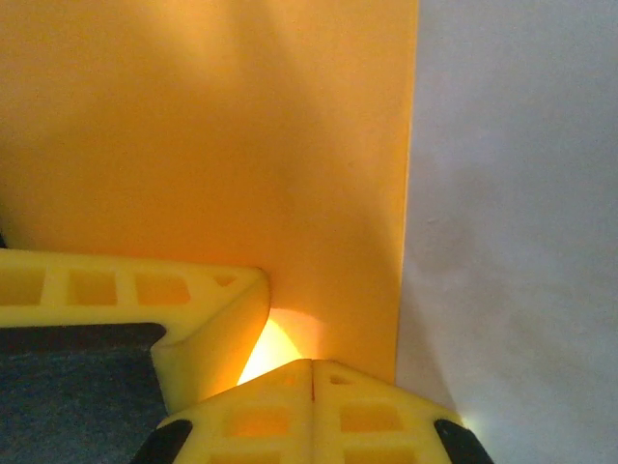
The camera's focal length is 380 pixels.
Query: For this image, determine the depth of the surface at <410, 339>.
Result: Around 68 mm.
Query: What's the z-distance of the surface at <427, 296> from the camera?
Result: Maybe 63 mm.
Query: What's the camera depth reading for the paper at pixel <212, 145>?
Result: The depth is 82 mm.
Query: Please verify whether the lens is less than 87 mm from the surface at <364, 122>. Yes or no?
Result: yes
